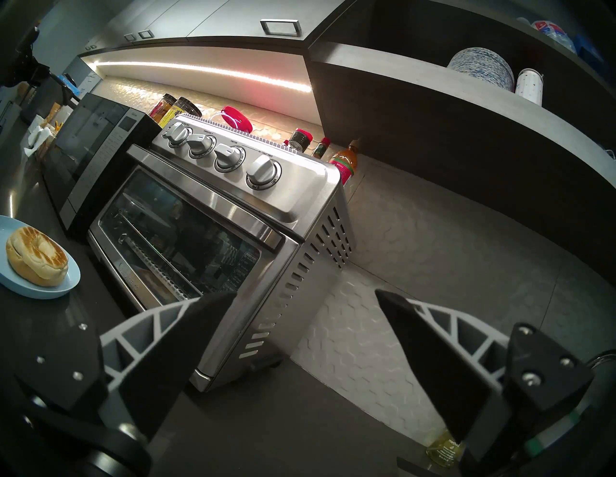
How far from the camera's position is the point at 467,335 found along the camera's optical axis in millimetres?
68

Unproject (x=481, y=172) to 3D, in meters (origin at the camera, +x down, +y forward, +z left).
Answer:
(-0.140, 0.493, -0.410)

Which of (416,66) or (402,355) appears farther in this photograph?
(402,355)

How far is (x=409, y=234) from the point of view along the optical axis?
2.015ft

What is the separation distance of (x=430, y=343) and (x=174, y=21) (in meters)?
1.172

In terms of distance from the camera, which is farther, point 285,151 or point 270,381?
point 270,381

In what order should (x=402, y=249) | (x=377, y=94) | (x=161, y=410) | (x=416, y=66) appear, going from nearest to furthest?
1. (x=161, y=410)
2. (x=416, y=66)
3. (x=377, y=94)
4. (x=402, y=249)

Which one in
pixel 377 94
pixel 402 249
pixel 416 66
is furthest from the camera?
pixel 402 249

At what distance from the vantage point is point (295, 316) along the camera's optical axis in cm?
39.7

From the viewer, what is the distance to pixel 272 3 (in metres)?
0.548

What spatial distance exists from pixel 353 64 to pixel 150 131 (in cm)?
44.7

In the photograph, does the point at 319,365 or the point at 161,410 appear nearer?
the point at 161,410

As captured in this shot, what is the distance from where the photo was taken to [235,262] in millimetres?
283

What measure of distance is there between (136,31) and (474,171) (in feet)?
4.816

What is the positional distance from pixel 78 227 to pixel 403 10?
3.301 ft

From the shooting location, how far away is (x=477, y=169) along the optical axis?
493mm

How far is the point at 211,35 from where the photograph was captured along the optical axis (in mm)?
571

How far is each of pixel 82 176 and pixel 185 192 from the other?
0.356 metres

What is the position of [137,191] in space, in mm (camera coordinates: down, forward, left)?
(-75, 385, 296)

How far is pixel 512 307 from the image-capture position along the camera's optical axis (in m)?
0.490

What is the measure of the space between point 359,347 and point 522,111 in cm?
60.8

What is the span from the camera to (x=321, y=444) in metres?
0.310

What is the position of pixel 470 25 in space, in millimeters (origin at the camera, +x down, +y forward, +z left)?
(-569, 481, -455)
